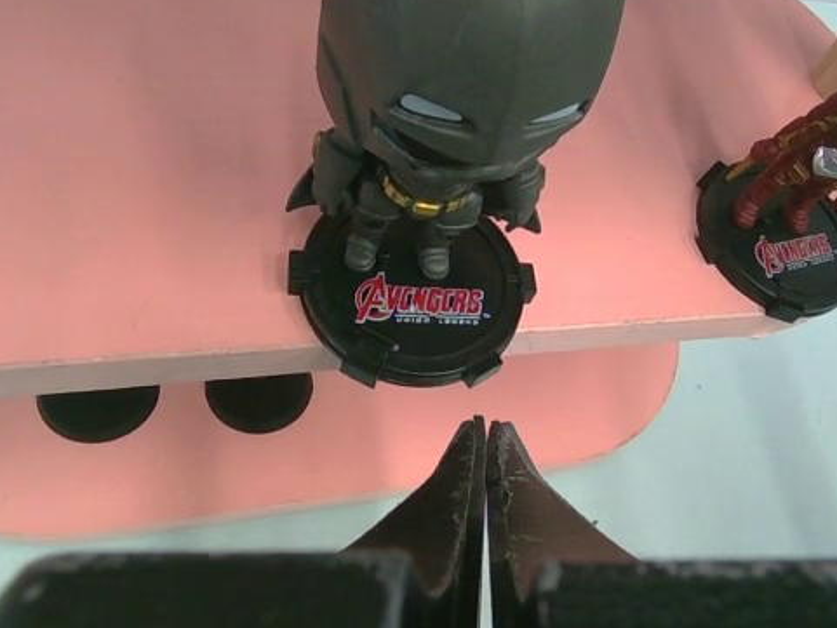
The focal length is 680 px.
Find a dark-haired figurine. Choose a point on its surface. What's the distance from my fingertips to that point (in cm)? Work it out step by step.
Where the fingertips would meet: at (484, 437), depth ≈ 14.9 cm
Dark-haired figurine: at (465, 46), depth ≈ 8.9 cm
Forward = object depth - fingertip depth = 8.9 - 14.9 = -6.0 cm
Right of the fingertips ≈ -0.2 cm
Down from the fingertips ≈ -5.9 cm
Distance = sqrt(forward^2 + right^2 + down^2) = sqrt((-6.0)^2 + (-0.2)^2 + (-5.9)^2) = 8.4 cm
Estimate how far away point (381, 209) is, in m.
0.142
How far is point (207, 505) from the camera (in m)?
0.287
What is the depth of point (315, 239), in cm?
15.9
